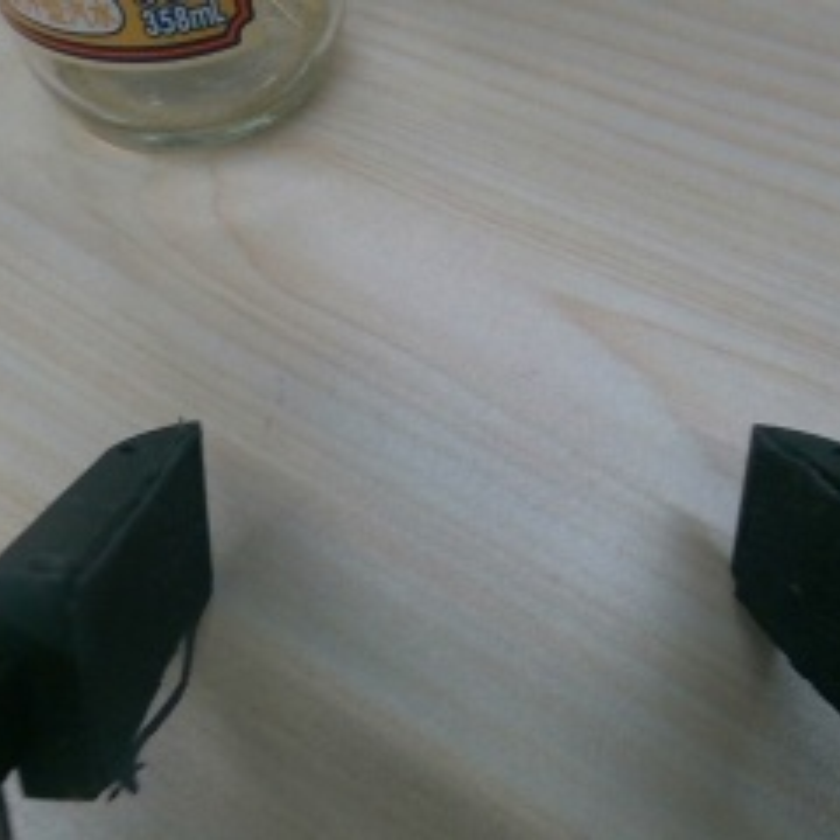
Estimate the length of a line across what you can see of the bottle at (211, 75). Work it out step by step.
True size ≈ 5.0 cm
Opposite edges: (36, 75), (320, 75)
Size in pixels = 320 - 36 = 284 px
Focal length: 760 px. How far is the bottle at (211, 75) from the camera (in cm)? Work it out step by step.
Depth = focal length * true size / size in pixels = 760 * 5.0 / 284 = 13.4 cm
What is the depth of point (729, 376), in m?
0.120
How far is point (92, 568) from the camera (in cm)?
6.3
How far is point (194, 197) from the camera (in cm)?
13.9
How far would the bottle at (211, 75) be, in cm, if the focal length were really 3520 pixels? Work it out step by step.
Depth = focal length * true size / size in pixels = 3520 * 5.0 / 284 = 62.0 cm
